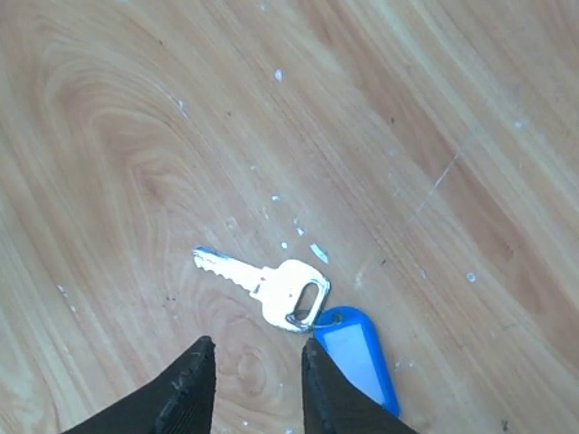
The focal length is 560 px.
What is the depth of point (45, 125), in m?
0.228
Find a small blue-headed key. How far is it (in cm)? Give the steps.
Position in the image: (347, 336)
Endpoints: (327, 308), (397, 399)
Span in pixels = √((397 − 327)² + (399 − 308)²) = 115 px
True span ≈ 4.0 cm
Distance = focal length × true span ÷ span in pixels = 560 × 4.0 ÷ 115 = 19.5 cm
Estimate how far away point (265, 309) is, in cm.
20.5
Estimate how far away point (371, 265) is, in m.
0.200
